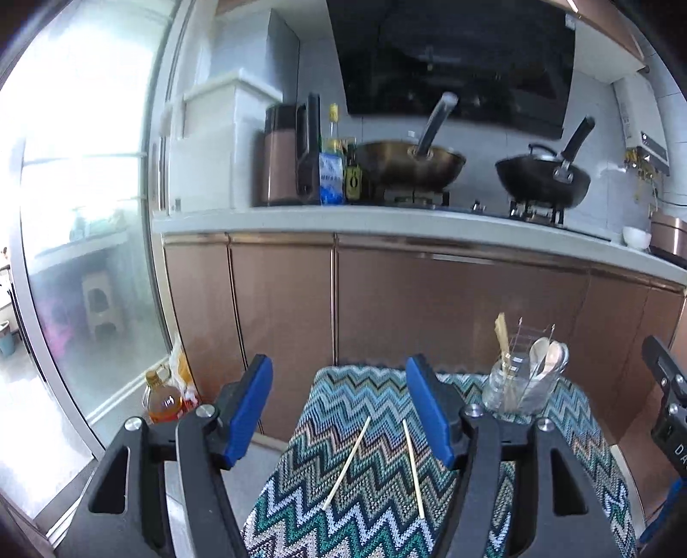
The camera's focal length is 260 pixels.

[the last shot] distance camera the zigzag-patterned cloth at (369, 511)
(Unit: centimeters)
About 25.1 centimetres
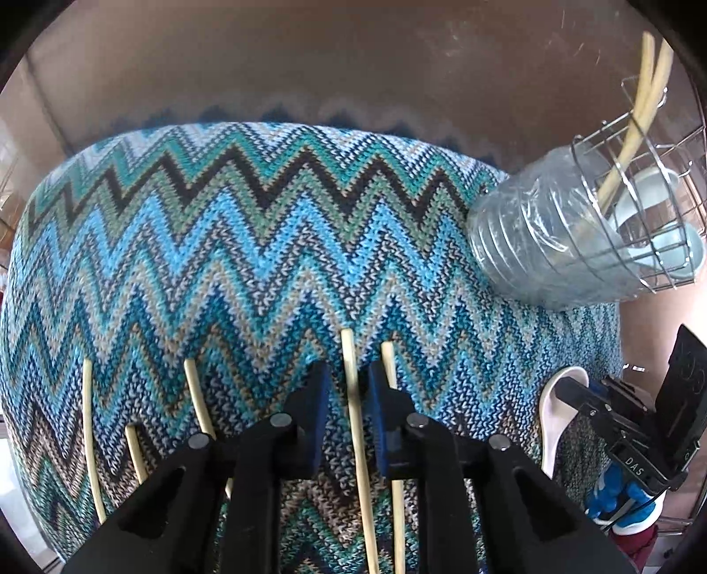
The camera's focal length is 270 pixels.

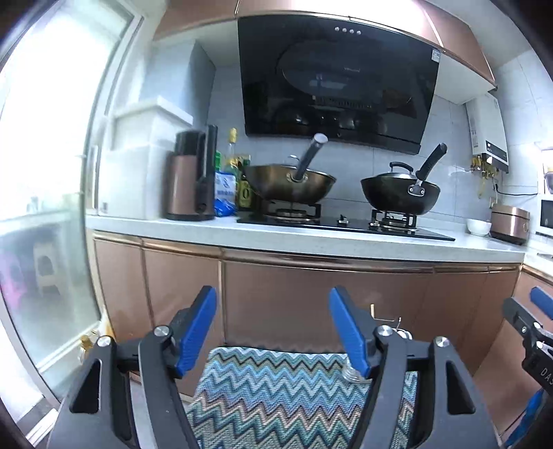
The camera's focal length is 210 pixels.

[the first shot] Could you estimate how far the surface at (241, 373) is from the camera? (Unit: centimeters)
About 70.3 centimetres
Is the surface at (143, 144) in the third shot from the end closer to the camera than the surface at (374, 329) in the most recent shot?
No
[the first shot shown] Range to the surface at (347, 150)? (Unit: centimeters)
About 89.1 centimetres
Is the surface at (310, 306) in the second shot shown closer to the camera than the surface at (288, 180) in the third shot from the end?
Yes
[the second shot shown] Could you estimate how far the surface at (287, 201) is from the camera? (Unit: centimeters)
About 13.7 centimetres
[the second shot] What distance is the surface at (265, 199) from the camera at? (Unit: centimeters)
About 13.4 centimetres
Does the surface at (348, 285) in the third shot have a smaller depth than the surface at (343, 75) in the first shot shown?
Yes
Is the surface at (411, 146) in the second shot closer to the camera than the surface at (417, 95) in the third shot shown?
Yes
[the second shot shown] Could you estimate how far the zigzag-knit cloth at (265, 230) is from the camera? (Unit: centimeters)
About 12.9 centimetres
